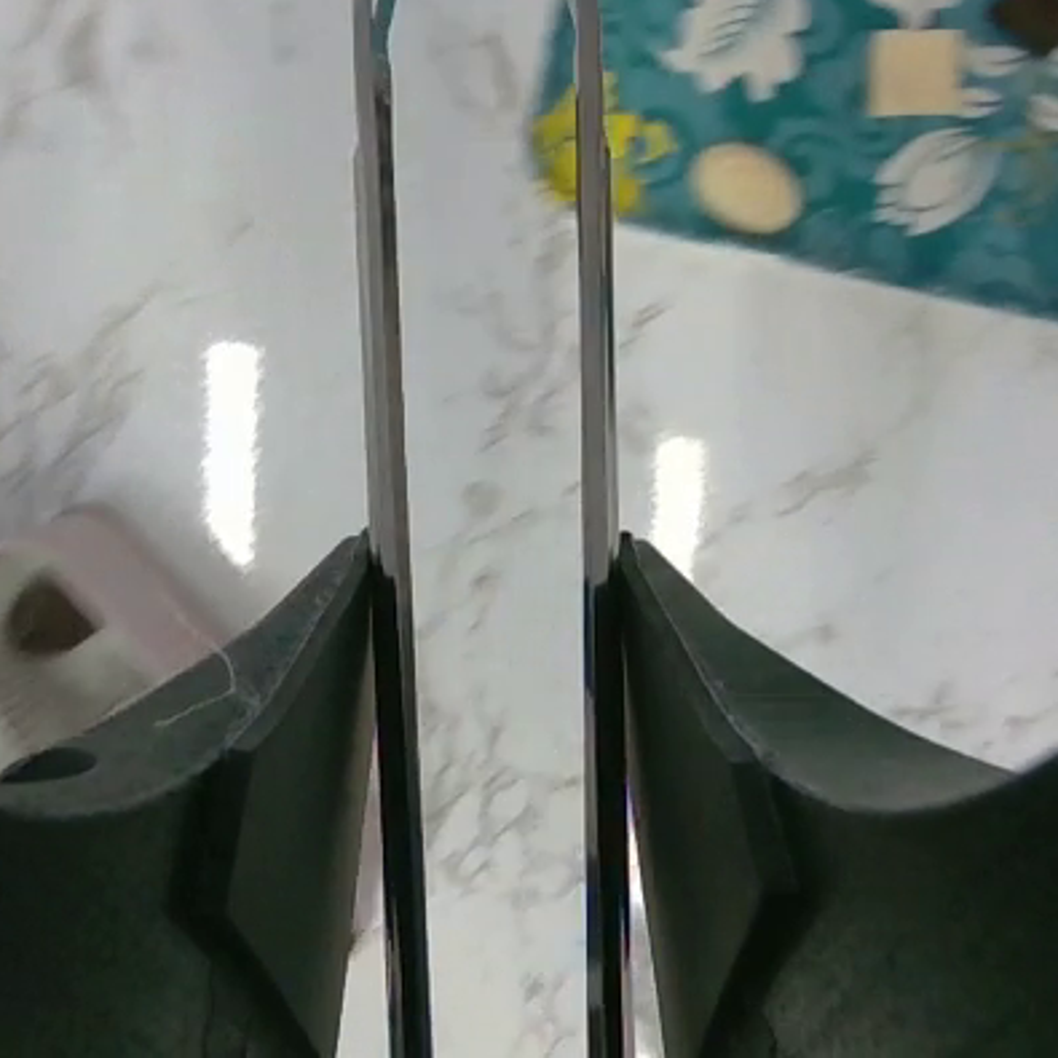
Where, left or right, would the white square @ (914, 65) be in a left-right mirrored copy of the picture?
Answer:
left
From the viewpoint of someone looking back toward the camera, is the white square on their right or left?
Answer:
left
